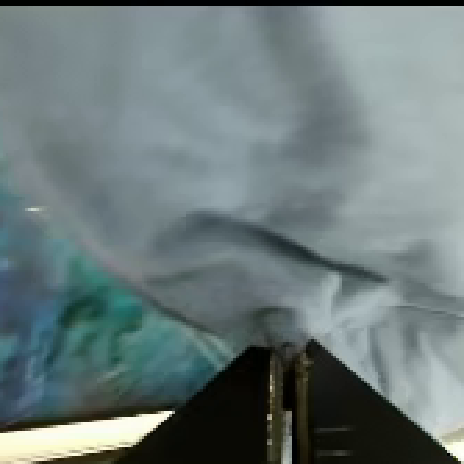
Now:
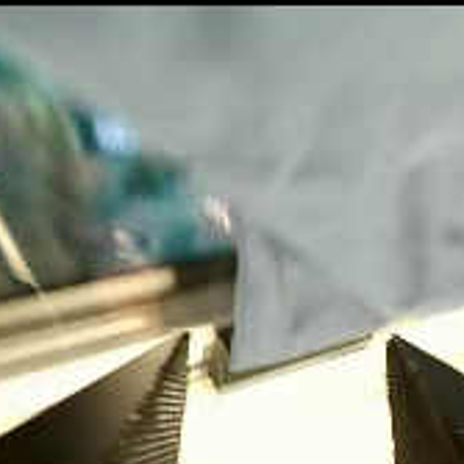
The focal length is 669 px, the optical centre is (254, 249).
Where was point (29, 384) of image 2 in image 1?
out of view
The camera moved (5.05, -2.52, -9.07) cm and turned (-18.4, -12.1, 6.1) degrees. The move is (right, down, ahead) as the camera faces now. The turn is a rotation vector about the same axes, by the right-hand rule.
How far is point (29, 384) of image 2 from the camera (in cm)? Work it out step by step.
In image 1: out of view, so can't triangulate
Depth ~ 29.5 cm
